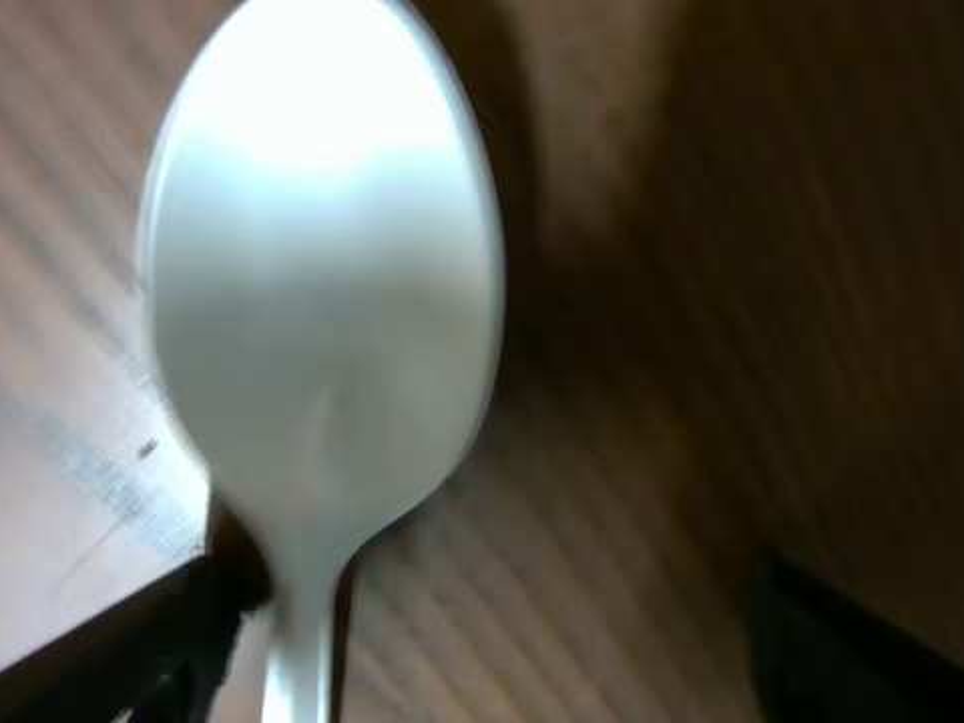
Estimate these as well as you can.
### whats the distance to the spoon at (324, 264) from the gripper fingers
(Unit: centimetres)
5.4

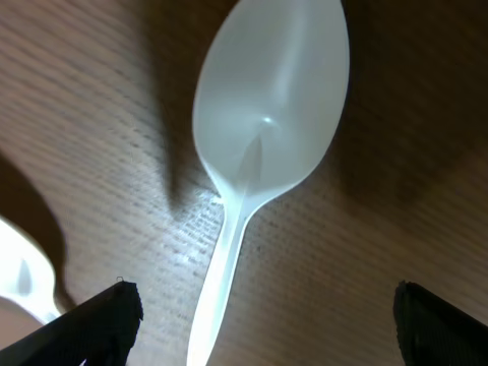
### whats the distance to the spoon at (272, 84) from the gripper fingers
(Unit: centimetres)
6.1

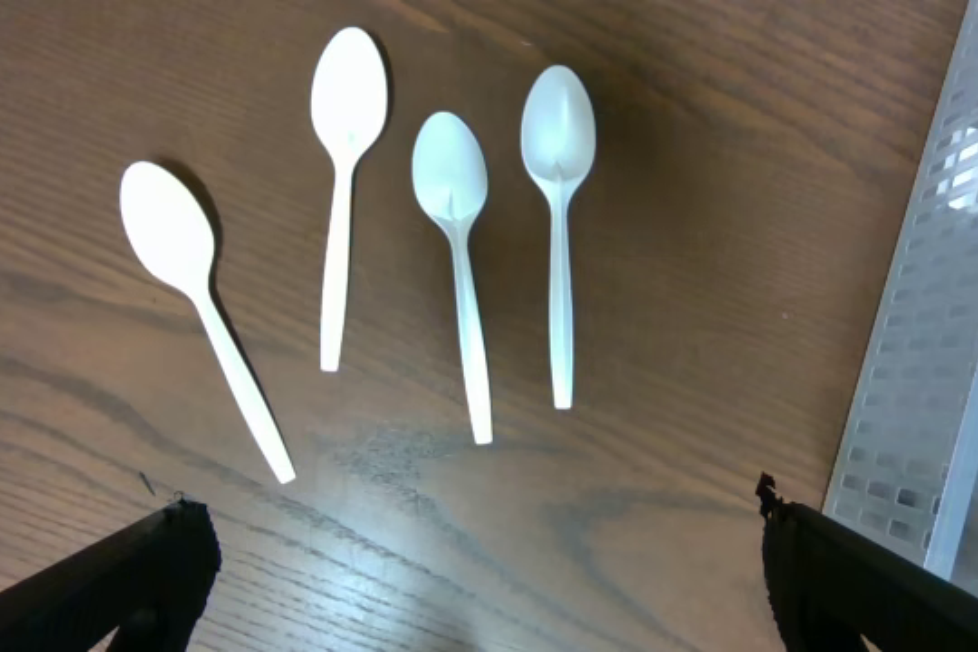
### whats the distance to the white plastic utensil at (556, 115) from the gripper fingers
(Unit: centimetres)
24.4

